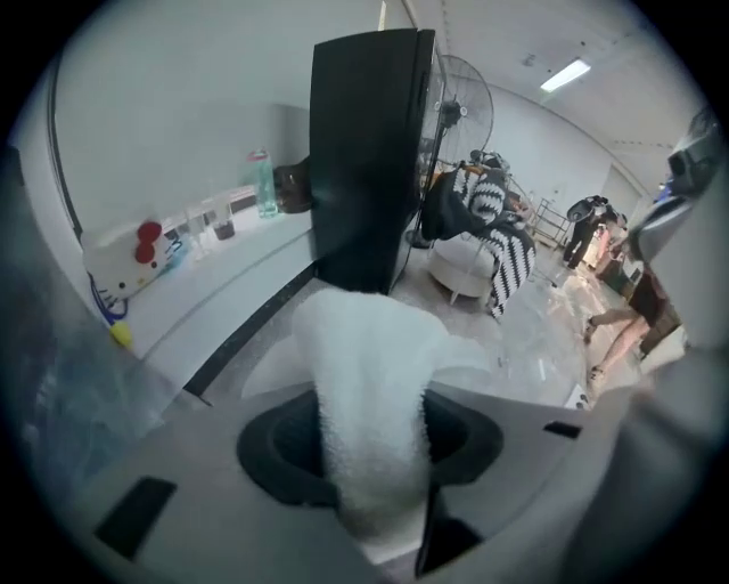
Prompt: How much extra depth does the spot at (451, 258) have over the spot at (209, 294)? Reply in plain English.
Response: 48.0 cm, approximately.

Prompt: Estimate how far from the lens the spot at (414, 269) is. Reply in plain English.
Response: Roughly 112.4 cm.

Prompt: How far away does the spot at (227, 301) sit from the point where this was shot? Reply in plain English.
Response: Its depth is about 48.0 cm.

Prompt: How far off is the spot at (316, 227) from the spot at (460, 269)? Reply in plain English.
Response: Around 75.9 cm.

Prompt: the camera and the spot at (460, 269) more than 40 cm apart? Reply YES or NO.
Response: YES

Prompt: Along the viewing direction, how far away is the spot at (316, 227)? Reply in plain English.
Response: About 74.2 cm.

